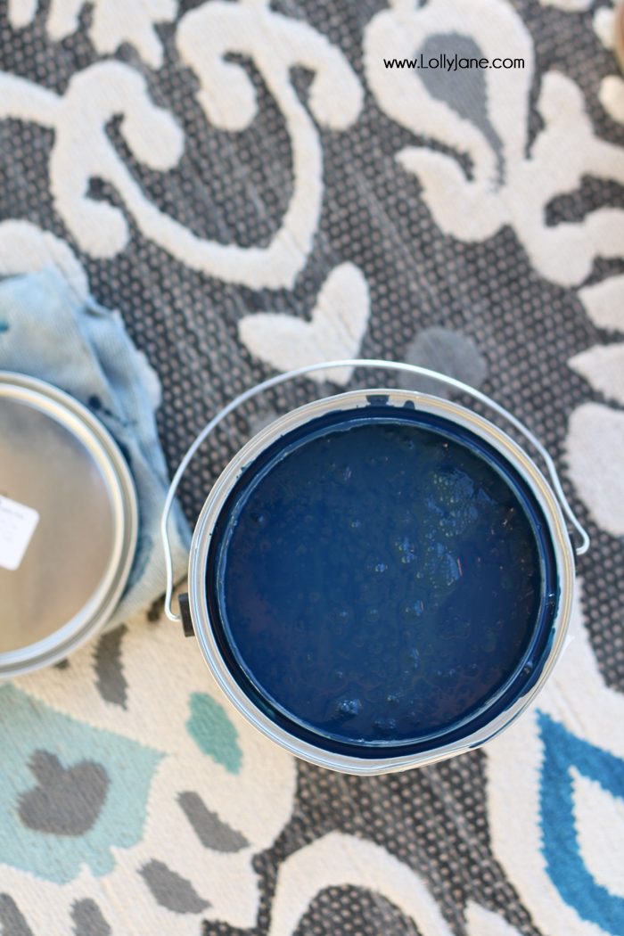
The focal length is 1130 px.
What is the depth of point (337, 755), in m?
0.478
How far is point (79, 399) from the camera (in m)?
0.577
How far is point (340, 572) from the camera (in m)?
0.480
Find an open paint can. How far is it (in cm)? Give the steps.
Position in the image: (380, 574)
Edges: (204, 656), (563, 495)
Size in pixels = √((563 - 204)² + (656 - 495)²) = 393 px
Physical size ≈ 16.7 cm
Distance = focal length · physical size / size in pixels = 1130 · 16.7 / 393 = 48.0 cm
